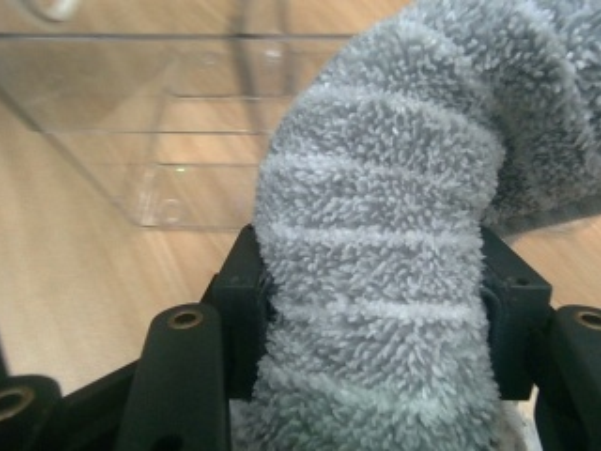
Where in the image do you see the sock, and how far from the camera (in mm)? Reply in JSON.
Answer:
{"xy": [380, 282], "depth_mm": 69}

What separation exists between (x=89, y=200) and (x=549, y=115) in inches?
9.32

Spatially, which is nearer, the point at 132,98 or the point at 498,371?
the point at 498,371

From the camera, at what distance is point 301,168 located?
0.249 feet

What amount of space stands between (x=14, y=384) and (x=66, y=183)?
21.6cm

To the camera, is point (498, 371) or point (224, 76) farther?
point (224, 76)

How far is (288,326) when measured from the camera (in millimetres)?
73

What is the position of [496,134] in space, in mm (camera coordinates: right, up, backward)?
(37, 17, -74)

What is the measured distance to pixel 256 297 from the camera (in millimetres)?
72

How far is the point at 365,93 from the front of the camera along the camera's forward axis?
0.073 m

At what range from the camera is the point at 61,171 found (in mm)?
251

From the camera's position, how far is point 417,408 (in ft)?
0.203

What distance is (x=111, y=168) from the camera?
0.249m

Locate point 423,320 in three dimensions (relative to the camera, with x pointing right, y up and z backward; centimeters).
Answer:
(2.0, -1.6, -6.7)

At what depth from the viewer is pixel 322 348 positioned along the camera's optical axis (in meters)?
0.068

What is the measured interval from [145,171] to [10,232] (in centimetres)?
7.8

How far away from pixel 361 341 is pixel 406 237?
19mm
